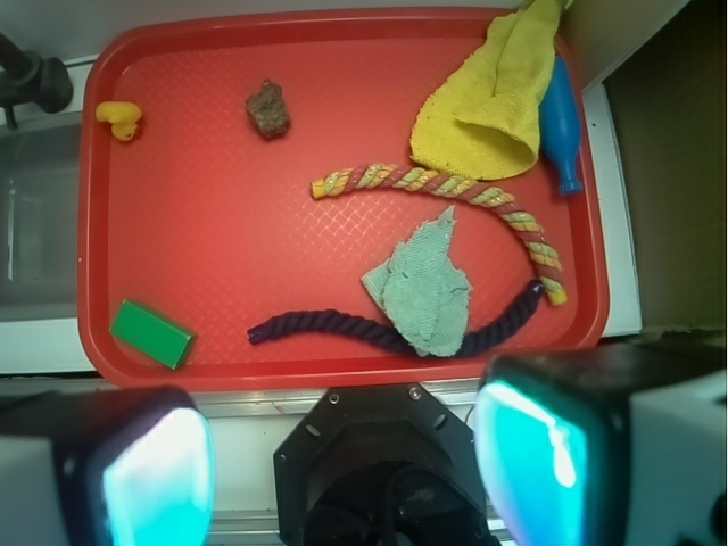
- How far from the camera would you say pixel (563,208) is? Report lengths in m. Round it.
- 0.30 m
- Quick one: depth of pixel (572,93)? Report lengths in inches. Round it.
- 11 in
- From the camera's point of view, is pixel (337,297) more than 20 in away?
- No
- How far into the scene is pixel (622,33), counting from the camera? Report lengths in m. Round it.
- 0.25 m
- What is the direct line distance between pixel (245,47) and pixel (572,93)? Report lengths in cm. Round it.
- 27 cm
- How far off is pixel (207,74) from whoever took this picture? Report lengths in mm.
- 307 mm
